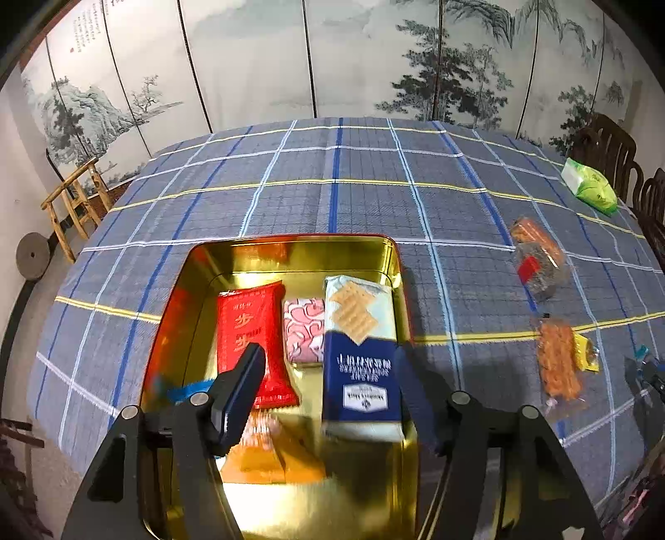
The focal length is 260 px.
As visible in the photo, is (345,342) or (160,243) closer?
(345,342)

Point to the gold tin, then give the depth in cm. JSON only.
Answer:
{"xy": [299, 249], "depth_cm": 21.1}

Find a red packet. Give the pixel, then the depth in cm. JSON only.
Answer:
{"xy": [249, 332], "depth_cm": 19.0}

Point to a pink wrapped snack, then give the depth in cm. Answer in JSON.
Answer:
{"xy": [304, 330], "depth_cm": 17.7}

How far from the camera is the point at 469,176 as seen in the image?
1.083 feet

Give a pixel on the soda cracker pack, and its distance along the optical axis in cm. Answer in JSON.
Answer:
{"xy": [360, 349], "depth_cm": 16.6}

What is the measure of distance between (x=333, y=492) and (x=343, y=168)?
0.38m

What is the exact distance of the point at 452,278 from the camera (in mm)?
227

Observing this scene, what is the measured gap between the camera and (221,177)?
36.4 centimetres

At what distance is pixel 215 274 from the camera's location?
0.750 ft

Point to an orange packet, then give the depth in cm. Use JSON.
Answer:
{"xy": [270, 457], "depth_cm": 12.4}

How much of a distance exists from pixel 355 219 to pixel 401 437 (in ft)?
0.73

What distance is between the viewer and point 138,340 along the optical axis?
0.672 feet

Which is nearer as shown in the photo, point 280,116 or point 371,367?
point 371,367

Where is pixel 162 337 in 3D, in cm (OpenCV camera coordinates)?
(-12.6, 4.1, 15.8)

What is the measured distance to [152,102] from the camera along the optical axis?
789 millimetres

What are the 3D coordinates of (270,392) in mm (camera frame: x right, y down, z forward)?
(-43, 78, 167)

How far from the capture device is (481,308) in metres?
0.20

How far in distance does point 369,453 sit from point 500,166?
0.48 m

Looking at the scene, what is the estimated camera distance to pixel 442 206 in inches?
11.34

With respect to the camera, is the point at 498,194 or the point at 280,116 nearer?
the point at 498,194
